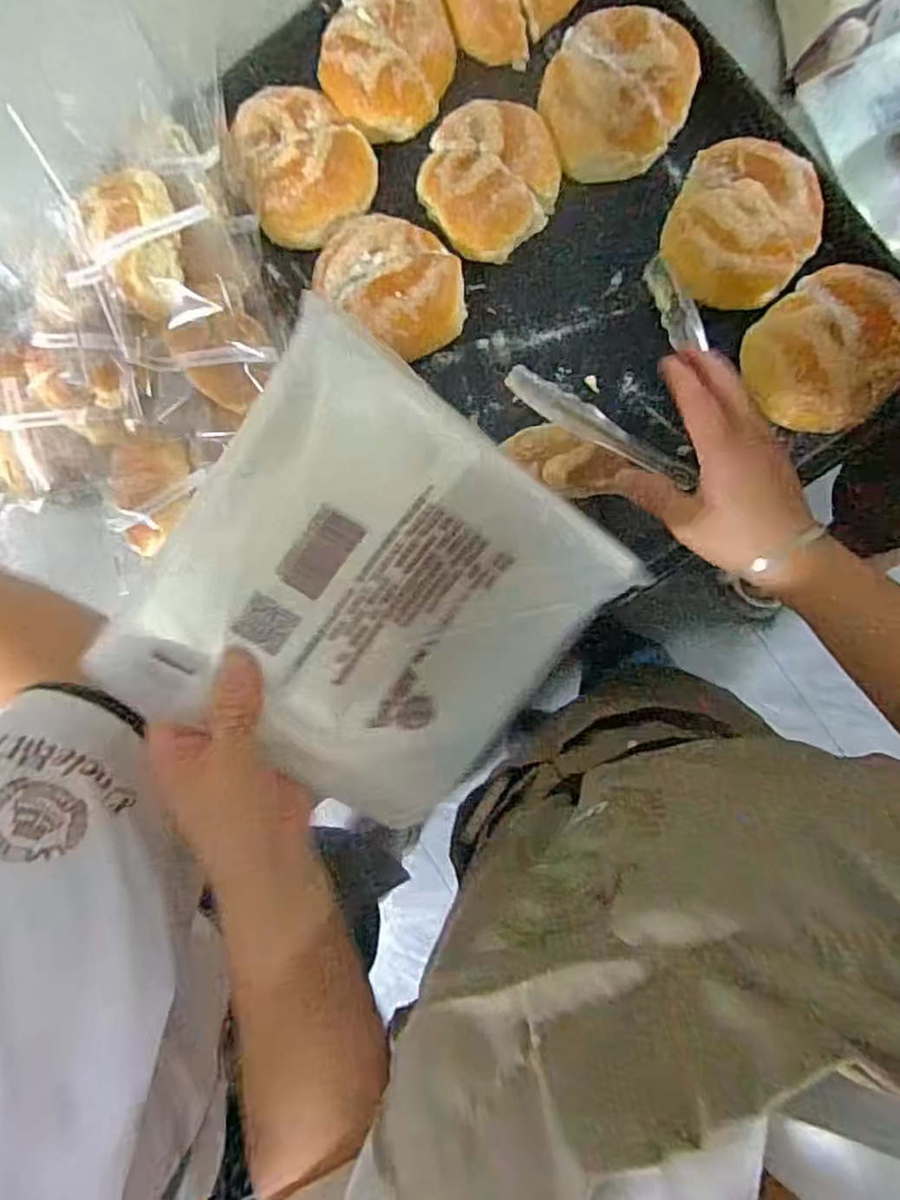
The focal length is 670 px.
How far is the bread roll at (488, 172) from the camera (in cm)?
57.6
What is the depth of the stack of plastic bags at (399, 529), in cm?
32.1
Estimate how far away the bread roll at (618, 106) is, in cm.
56.7
